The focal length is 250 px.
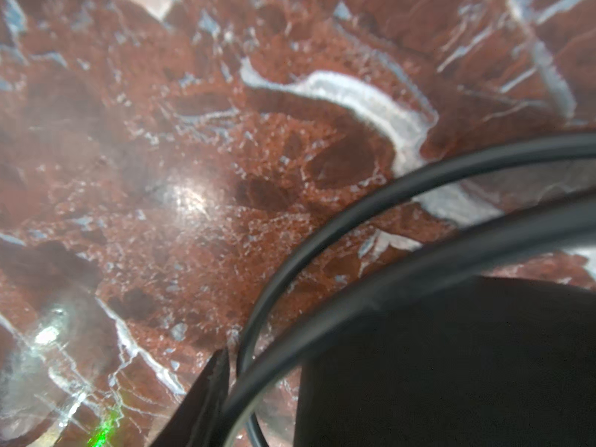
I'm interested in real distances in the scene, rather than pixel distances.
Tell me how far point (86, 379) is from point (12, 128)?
0.322 ft

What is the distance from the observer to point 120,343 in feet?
0.303

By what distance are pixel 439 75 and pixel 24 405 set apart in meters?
0.203

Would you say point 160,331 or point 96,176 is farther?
point 160,331

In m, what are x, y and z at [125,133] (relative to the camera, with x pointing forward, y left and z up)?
(0.060, 0.044, 0.022)

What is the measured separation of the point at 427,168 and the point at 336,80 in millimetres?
32

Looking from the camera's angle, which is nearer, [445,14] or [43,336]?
[445,14]

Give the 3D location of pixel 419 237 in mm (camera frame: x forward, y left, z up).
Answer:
(78, -36, -4)

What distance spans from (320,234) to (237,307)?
0.039m

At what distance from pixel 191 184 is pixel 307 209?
0.033m

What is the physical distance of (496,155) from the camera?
6.6 centimetres

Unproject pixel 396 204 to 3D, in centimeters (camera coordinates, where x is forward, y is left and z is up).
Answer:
(7.2, -2.7, 0.5)

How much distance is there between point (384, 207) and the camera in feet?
0.234

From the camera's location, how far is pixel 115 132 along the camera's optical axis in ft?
0.197

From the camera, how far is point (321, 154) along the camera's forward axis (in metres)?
0.066

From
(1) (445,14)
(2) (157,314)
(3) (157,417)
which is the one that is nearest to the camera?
(1) (445,14)

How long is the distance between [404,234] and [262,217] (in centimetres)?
4.2

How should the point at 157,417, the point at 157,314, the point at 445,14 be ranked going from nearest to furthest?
the point at 445,14, the point at 157,314, the point at 157,417

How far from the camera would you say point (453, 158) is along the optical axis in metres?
0.067

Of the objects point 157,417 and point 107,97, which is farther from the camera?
point 157,417

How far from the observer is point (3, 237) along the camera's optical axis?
0.232ft

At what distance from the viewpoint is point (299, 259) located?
7.7 centimetres

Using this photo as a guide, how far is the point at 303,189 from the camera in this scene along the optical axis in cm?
6.9
